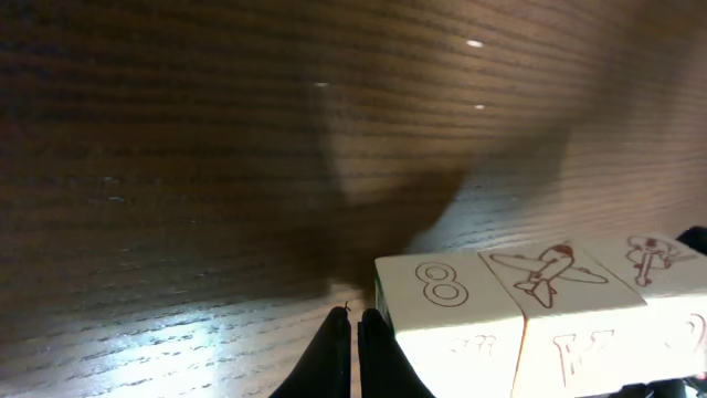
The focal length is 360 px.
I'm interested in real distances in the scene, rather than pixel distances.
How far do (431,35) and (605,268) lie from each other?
0.075 meters

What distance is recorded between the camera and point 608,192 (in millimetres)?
171

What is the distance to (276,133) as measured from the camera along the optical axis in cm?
7.4

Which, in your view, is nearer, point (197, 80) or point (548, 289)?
point (197, 80)

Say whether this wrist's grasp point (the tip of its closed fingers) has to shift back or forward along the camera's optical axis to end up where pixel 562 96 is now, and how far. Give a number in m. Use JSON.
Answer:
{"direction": "forward", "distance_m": 0.025}

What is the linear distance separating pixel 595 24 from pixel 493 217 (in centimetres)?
6.9

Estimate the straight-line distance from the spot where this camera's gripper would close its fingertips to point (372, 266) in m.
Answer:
0.019

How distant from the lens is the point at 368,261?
0.105 metres

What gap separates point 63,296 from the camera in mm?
66

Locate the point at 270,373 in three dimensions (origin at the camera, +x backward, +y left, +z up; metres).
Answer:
(-0.104, 0.025, -0.050)

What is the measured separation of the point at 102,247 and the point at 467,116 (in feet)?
0.302

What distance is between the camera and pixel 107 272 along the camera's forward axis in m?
0.069

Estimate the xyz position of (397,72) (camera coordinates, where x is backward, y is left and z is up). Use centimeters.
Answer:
(-8.3, -1.0, 2.9)

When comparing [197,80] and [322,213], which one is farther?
[322,213]

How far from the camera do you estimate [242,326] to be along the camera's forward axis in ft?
0.300

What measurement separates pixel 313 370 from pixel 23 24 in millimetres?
67

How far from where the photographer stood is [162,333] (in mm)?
80

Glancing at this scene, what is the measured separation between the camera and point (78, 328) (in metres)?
0.070

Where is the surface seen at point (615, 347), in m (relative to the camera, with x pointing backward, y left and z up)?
(-0.085, -0.063, -0.036)

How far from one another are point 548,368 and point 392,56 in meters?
0.082

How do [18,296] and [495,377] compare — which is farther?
[495,377]

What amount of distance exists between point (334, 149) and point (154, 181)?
3.8 centimetres

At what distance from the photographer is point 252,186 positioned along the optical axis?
77 millimetres

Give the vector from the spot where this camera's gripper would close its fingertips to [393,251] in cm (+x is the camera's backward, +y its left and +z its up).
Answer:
(-1.4, -1.2, 1.8)

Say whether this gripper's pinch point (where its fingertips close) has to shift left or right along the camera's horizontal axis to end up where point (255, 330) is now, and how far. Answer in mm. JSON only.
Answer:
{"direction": "left", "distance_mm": 25}
